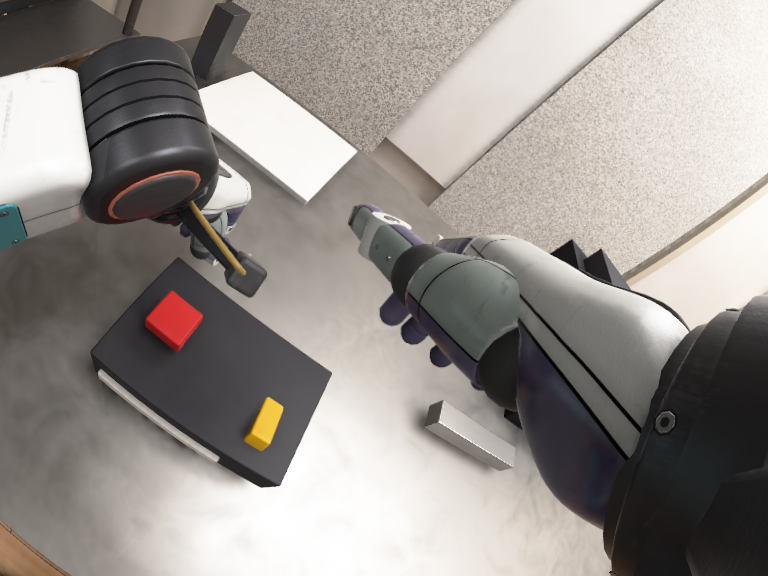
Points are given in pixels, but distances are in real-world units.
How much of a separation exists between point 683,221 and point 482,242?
1483mm

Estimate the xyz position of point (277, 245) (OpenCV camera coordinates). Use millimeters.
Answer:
(-140, -56, 468)

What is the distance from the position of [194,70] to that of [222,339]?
543 mm

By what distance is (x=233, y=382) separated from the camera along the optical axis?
272mm

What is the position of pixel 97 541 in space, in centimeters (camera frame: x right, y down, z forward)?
(-23.7, 21.0, 18.4)

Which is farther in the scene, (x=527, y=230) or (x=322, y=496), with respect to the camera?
(x=527, y=230)

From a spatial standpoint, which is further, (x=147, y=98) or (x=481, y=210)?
(x=481, y=210)

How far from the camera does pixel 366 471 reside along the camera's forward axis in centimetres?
38.1

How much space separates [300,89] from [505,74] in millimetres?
732

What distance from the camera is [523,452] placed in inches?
22.01

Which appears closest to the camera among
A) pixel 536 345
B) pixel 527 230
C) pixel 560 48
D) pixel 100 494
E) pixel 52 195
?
pixel 536 345

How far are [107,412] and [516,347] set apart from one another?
339 millimetres

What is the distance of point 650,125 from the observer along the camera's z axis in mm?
912

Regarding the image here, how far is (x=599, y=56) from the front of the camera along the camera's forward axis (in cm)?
84.1

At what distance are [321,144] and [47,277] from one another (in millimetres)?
494

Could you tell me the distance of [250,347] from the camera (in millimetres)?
297

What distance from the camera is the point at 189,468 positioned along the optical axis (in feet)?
0.894

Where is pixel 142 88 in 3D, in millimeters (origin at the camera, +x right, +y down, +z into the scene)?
(-97, -80, 110)

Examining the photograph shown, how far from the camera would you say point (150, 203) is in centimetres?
13.9

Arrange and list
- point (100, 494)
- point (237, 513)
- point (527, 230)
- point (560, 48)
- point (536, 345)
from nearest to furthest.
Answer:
point (536, 345) < point (100, 494) < point (237, 513) < point (560, 48) < point (527, 230)

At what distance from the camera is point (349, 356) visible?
1.478ft

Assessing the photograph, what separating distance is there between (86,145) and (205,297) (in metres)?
0.204

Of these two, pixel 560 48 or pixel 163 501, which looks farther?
pixel 560 48
